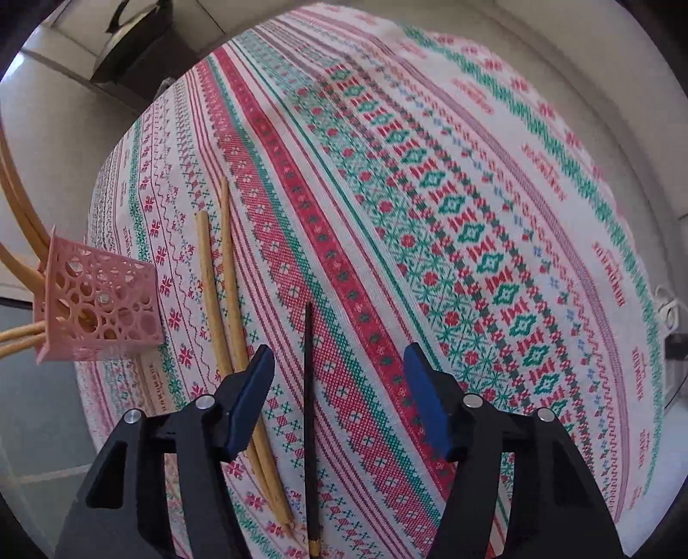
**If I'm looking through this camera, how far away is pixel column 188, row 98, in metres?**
0.202 metres

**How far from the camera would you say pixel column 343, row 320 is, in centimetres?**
13.1 centimetres

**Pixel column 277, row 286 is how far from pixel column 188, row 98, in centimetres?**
25.3 centimetres

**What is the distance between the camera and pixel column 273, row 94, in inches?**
6.2 inches

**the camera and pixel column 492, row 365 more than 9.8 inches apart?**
Nope

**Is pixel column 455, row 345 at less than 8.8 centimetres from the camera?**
Nope

